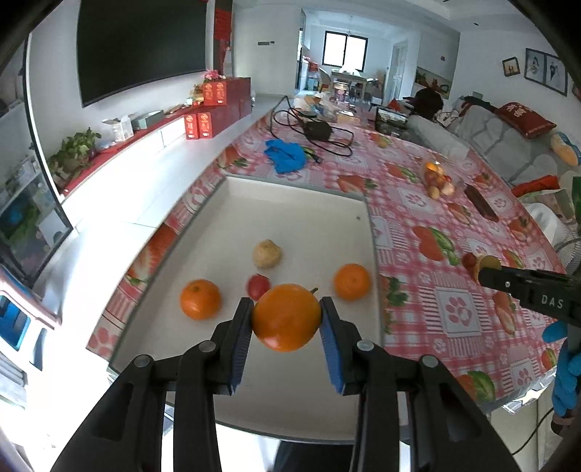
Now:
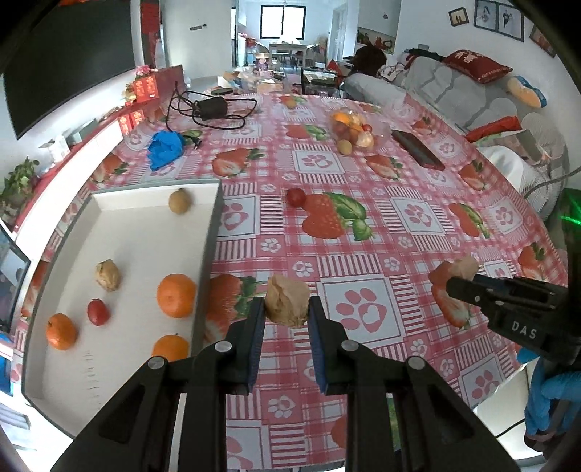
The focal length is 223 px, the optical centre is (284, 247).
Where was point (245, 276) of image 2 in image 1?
[390, 276]
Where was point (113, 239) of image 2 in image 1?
[256, 224]
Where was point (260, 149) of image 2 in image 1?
[373, 180]
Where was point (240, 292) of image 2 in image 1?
[389, 287]
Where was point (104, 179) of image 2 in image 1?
[225, 166]
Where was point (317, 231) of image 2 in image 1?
[428, 254]
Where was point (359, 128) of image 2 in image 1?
[443, 178]
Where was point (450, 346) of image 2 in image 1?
[505, 345]
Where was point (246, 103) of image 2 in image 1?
[340, 133]
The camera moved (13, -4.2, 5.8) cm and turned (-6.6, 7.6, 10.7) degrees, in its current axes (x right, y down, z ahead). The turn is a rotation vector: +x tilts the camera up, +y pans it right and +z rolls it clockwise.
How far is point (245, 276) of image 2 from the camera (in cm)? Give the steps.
In image 1: (390, 276)
Lens distortion: too large to triangulate
Depth ≈ 20.3 cm
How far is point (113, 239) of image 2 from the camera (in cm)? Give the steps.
In image 1: (256, 224)
Lens distortion: too large to triangulate
Depth ≈ 21.6 cm
